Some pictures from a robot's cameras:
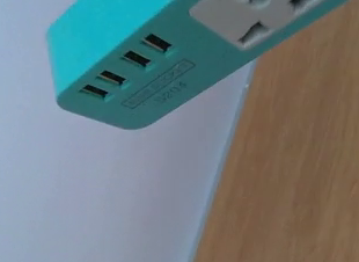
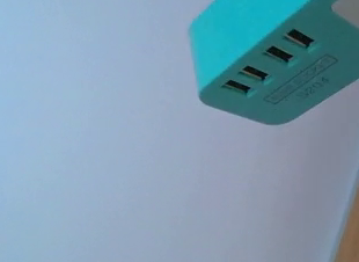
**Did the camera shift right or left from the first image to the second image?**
left

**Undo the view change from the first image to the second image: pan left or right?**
right

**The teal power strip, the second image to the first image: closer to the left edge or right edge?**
left edge

